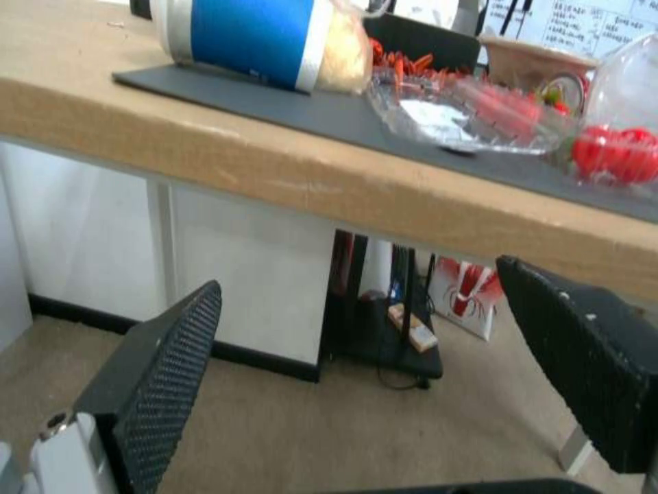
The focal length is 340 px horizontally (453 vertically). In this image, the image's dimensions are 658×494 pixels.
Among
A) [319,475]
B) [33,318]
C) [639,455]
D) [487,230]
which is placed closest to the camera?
[639,455]

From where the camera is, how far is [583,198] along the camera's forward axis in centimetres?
19.8

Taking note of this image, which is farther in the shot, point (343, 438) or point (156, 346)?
point (343, 438)

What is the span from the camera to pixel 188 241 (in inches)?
36.41

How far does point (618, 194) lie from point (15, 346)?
4.358 feet

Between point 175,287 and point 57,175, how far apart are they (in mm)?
377

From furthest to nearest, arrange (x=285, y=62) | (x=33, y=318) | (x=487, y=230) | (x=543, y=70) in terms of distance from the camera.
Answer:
(x=33, y=318)
(x=543, y=70)
(x=285, y=62)
(x=487, y=230)

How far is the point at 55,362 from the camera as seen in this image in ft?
3.079

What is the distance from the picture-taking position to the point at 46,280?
1.009m

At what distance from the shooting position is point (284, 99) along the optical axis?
0.790ft

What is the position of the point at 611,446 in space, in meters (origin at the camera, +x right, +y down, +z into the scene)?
(0.065, 0.033, 0.078)

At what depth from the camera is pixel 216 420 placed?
906mm

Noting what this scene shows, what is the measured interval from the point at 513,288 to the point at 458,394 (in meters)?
1.162

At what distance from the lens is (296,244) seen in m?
0.908

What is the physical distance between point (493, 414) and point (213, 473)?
88.3 centimetres

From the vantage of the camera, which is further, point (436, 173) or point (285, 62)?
point (285, 62)

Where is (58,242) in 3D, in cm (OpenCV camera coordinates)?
(-78.1, -2.5, 95.7)

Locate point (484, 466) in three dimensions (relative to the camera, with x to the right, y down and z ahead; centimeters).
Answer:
(44.6, 46.0, 96.5)

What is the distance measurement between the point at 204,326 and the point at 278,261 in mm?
830

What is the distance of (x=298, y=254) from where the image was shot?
36.15 inches

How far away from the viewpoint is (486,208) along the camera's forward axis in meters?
0.163

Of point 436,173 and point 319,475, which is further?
point 319,475

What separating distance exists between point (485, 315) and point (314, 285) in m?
0.806
